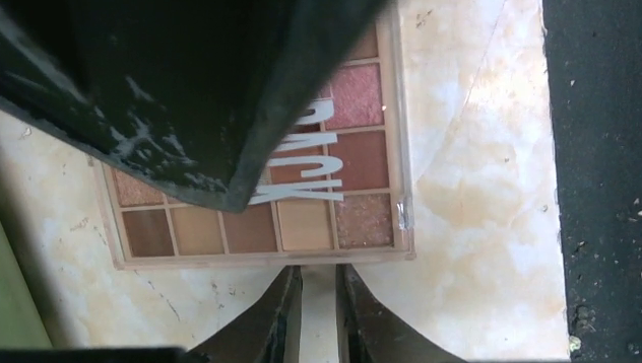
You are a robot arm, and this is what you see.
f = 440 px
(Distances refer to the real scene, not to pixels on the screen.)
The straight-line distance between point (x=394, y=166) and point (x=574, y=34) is 7 centimeters.
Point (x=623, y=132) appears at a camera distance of 14 centimeters.
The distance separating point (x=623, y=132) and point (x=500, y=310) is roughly 7 centimeters.
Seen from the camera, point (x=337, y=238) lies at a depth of 14 centimeters.
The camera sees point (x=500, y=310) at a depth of 14 centimeters.
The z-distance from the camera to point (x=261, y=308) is 9 centimeters.
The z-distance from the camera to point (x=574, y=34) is 13 centimeters.
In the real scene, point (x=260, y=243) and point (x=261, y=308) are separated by 5 centimeters, point to point.
